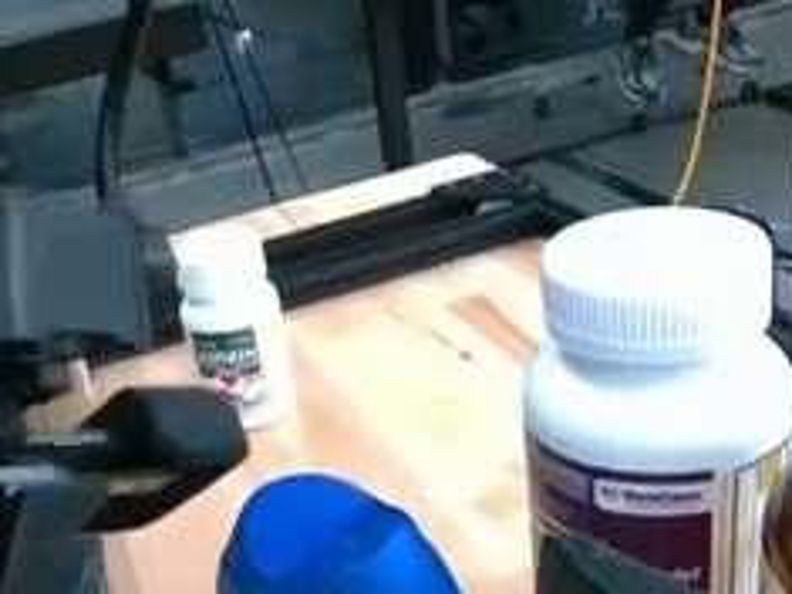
If a hand at the photo's centre reaches for the white cap located at (662, 278), does it go right or left?
right
Is the left half of the image free of the white cap located at (662, 278)?
yes
With a gradient filter shading the upper part of the frame, which of the white cap located at (662, 278) or the white bottle located at (662, 389) receives heavier shading?
the white cap
